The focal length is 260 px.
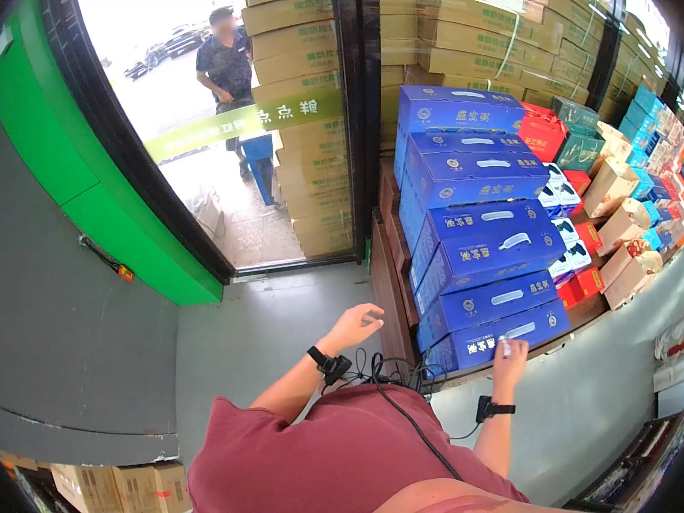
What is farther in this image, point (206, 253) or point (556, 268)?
point (206, 253)

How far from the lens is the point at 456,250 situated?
1.803 ft

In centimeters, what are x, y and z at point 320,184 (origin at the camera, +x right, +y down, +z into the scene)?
(-10.5, -35.0, 124.6)

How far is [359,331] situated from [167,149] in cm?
101.1

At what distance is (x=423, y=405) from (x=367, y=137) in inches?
33.42

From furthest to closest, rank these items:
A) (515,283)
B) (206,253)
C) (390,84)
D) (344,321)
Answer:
(206,253) → (390,84) → (515,283) → (344,321)

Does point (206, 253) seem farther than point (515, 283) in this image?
Yes

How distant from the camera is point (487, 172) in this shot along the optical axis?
0.545 metres

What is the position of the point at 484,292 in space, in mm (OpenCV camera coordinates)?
(369, 95, 604)

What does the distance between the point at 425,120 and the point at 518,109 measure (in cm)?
31.8

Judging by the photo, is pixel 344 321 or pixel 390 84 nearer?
pixel 344 321

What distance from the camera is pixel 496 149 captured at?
1.938 feet

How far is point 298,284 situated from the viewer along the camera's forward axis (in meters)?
1.698

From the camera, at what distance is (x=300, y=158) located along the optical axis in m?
1.812

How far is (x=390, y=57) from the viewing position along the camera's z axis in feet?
2.557

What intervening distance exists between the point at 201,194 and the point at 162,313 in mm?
875

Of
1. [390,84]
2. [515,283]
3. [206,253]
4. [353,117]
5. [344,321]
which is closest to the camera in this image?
[344,321]

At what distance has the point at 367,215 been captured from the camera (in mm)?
1250

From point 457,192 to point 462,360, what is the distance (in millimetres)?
396

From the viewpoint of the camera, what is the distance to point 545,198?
2.164 feet

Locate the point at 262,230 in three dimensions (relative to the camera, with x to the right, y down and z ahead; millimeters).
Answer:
(-597, -196, 1909)

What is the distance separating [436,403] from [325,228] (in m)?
1.254

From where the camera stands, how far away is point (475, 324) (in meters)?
0.573
